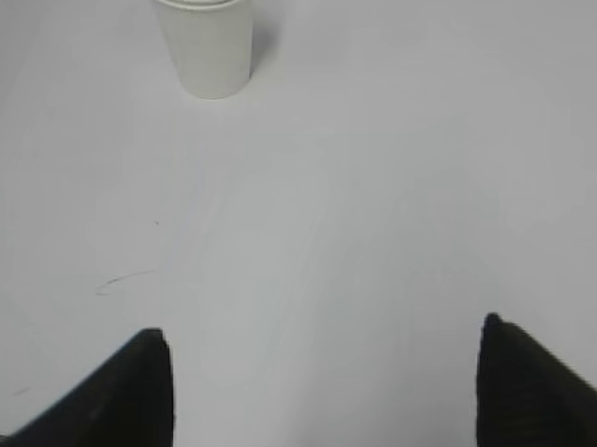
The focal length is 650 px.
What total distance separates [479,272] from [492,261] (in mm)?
12

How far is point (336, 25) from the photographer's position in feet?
1.730

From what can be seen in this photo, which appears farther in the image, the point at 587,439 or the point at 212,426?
the point at 212,426

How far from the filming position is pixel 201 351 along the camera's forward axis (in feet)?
1.176

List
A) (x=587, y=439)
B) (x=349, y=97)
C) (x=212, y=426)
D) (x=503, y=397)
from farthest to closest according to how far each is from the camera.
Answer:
(x=349, y=97) → (x=212, y=426) → (x=503, y=397) → (x=587, y=439)

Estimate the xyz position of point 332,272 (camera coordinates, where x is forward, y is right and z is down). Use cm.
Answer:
(38.9, 2.0, 2.9)

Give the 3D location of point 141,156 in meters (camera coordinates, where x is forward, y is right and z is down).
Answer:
(0.442, -0.104, -0.045)

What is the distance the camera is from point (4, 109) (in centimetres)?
46.6

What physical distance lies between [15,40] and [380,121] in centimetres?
28.2

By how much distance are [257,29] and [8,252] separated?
25.4cm

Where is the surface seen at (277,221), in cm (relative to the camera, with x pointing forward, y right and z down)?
(41.0, -1.3, -0.1)

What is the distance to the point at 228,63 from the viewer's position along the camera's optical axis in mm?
455

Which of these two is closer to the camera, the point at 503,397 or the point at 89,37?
the point at 503,397

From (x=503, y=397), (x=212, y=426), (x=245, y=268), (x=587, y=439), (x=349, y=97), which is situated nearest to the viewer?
(x=587, y=439)

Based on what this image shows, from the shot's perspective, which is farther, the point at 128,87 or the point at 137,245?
the point at 128,87

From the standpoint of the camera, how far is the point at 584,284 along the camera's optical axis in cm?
38.4

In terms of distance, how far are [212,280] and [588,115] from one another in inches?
11.63

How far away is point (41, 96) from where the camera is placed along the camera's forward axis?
473mm

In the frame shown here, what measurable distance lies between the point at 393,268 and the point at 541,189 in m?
0.120

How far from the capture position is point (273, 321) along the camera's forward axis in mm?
369

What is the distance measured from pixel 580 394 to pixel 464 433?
26.2cm

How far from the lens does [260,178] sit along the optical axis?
0.432 meters

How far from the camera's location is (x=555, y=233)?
0.406 metres
